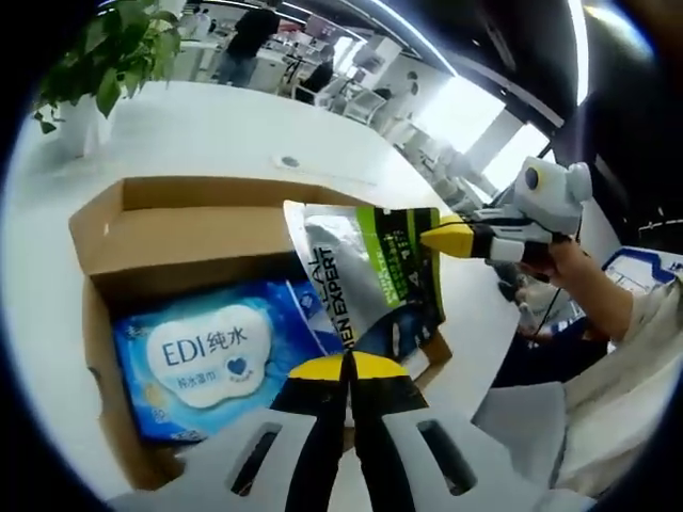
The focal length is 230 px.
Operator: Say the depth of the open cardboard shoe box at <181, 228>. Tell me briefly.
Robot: 0.182 metres, roughly.
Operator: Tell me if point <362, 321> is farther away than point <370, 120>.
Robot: Nope.
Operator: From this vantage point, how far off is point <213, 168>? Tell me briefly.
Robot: Around 0.316 metres.
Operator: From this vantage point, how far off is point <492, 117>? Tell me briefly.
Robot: Around 3.542 metres.
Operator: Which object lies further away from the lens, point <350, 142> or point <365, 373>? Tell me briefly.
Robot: I think point <350, 142>.
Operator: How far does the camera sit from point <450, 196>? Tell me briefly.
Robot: It's 2.376 metres away.
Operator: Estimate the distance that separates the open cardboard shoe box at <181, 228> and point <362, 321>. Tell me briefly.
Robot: approx 0.196 metres
